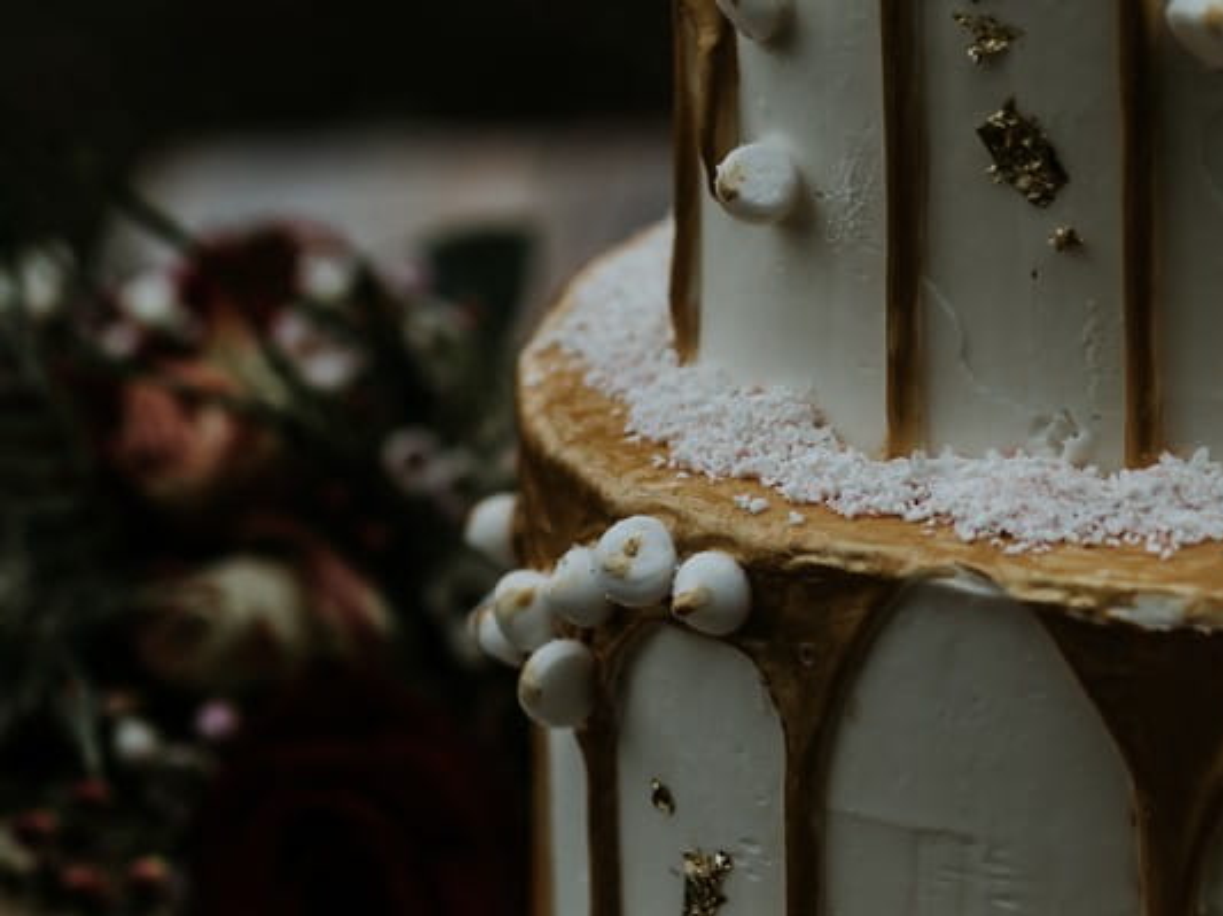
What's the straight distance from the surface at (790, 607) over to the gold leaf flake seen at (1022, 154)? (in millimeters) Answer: 78
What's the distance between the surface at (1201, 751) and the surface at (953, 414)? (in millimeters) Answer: 71
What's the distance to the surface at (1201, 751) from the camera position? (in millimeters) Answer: 523
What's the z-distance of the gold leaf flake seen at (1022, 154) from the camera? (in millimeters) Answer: 544
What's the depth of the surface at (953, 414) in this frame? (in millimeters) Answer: 561
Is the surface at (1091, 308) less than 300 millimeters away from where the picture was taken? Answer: no
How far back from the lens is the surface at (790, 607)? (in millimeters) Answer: 545
